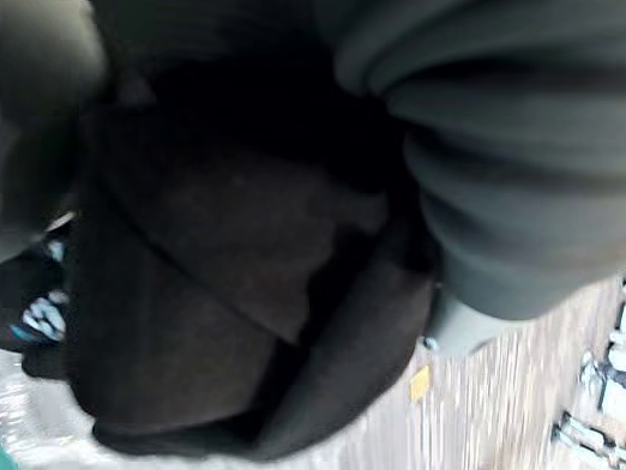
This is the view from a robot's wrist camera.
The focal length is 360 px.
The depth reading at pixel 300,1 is 11.1 cm.
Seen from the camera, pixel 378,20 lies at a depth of 8.0 cm.
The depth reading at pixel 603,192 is 9.6 cm.
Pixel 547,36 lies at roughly 6.7 cm from the camera.
